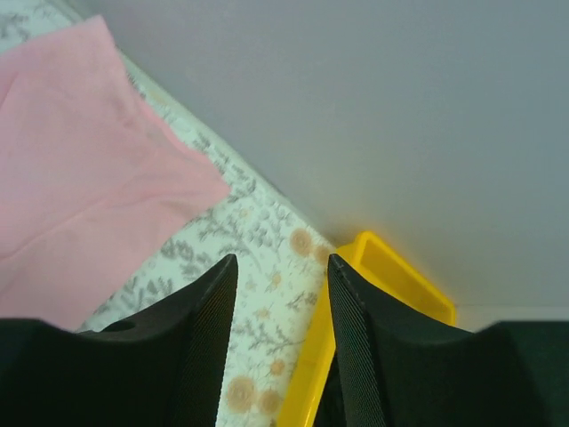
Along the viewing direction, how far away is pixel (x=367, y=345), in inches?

3.1 inches, roughly.

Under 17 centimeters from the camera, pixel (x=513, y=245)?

nope

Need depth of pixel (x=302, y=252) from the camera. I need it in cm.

48.2 centimeters, roughly.

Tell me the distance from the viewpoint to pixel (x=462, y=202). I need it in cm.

Approximately 37.7 centimeters.

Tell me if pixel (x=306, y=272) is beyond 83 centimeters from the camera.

nope

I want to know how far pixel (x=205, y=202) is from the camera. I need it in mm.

Roughly 409 millimeters from the viewpoint.

